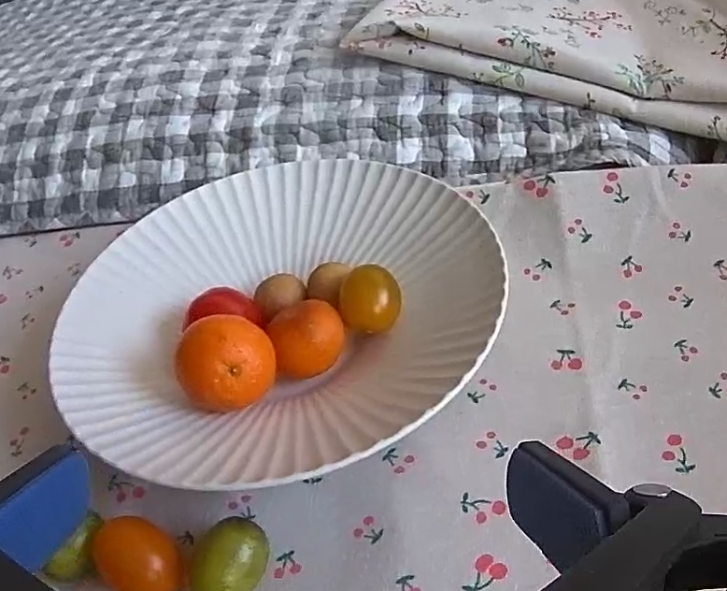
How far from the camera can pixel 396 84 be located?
432mm

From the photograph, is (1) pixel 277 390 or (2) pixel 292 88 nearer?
(1) pixel 277 390

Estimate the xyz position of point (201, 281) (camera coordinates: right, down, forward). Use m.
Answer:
(-0.086, -0.008, 0.365)

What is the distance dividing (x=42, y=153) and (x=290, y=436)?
32.2cm

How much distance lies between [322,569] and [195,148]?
0.291 m

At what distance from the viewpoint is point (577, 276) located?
13.54 inches

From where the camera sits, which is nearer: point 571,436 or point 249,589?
point 249,589

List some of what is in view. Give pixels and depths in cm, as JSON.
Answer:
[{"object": "fruit-filled white plate", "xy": [131, 414], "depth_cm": 28.7}]

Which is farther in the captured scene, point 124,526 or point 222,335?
point 222,335

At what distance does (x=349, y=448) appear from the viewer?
245mm

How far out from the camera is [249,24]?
0.543 meters

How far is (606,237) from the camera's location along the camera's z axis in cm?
34.9

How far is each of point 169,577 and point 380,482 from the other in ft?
0.303

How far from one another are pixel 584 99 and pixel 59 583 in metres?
0.380

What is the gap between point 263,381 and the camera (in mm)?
288

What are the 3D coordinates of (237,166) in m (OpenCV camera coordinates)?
(-0.078, -0.081, 0.427)

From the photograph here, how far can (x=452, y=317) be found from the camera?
298 millimetres

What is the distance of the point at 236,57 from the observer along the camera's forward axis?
19.16 inches
